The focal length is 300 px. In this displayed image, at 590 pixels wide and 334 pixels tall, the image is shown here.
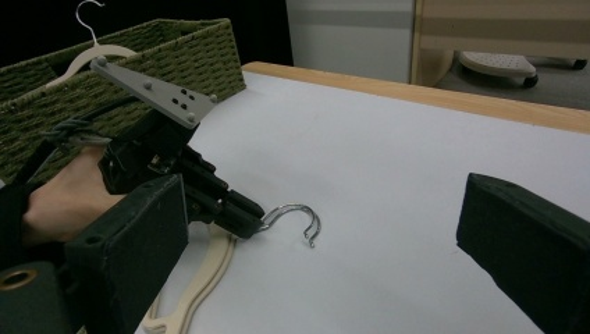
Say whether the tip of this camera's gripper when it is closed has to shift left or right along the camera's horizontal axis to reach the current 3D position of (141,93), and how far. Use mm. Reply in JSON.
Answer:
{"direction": "left", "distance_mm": 116}

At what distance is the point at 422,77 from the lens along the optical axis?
1542 mm

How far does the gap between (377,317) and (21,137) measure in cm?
42.3

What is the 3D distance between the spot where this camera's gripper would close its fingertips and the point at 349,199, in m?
0.196

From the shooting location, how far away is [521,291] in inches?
2.95

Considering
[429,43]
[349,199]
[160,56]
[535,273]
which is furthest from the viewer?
[429,43]

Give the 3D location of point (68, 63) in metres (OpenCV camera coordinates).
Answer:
(-0.420, -0.193, 0.559)

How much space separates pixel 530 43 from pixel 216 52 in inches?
48.88

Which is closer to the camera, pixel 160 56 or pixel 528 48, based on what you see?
pixel 160 56

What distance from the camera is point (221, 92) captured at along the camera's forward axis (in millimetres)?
533

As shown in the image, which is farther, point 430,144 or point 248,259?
point 430,144

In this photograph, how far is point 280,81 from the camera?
1.884 ft

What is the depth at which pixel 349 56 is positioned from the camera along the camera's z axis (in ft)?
5.248

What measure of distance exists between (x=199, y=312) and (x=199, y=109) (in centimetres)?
15.8

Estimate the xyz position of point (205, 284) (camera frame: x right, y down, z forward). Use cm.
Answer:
(-7.3, 9.7, 24.8)

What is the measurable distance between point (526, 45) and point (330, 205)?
4.297 ft

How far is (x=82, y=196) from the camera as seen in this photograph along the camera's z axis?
0.739ft

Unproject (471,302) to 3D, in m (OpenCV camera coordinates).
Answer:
(0.121, 0.093, 0.206)

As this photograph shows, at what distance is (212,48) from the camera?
0.496 metres

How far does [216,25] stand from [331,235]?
39.9 cm

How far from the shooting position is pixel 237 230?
269 millimetres

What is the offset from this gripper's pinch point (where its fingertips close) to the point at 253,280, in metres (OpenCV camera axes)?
(-0.042, 0.086, 0.135)

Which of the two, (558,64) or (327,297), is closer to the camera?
(327,297)

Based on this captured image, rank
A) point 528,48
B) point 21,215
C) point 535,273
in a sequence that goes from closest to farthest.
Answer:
point 535,273 → point 21,215 → point 528,48

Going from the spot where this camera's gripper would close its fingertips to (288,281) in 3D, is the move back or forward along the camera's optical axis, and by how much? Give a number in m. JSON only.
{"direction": "forward", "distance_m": 0.129}

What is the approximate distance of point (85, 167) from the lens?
0.232 m

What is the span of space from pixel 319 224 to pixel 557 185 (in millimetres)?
219
